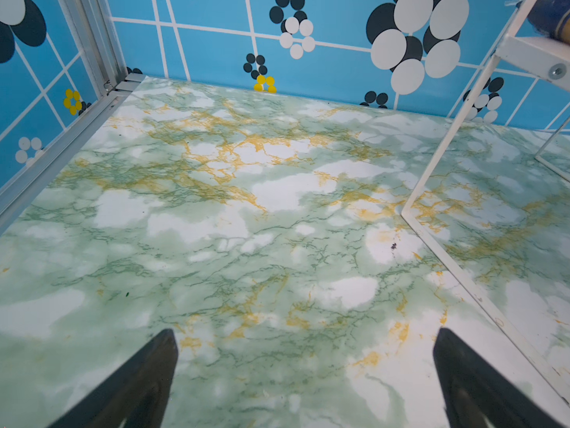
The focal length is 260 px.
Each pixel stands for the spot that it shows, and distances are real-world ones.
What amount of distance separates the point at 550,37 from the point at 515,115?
0.390 metres

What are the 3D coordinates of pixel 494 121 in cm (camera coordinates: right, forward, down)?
(39.8, 45.7, -16.4)

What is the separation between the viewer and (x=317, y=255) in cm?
23.3

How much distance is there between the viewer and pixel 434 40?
14.71 inches

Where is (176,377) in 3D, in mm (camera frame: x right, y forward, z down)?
(-64, 173, 91)

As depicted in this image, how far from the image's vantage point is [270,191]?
274 mm

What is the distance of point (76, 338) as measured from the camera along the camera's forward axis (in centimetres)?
18.2

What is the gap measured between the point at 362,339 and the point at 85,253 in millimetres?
218

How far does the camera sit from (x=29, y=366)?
17.2cm

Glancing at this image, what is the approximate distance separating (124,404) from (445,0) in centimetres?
50.3

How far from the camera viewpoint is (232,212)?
0.253 m

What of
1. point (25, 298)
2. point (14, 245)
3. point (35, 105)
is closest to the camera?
point (25, 298)

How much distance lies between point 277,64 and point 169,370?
41.5 centimetres

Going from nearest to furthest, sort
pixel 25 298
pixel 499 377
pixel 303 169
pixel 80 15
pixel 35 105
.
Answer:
pixel 499 377 → pixel 25 298 → pixel 303 169 → pixel 35 105 → pixel 80 15

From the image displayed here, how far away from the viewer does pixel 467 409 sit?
81 mm

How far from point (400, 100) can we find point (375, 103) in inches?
1.74

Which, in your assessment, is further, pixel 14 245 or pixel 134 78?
pixel 134 78

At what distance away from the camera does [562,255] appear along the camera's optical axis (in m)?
0.255

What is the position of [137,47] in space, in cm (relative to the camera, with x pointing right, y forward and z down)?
(-22.4, 39.9, -24.0)

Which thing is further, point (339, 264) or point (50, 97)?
point (50, 97)

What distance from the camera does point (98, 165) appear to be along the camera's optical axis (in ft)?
0.901

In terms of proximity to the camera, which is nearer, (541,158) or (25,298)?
(25,298)

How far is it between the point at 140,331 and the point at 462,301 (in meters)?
0.246
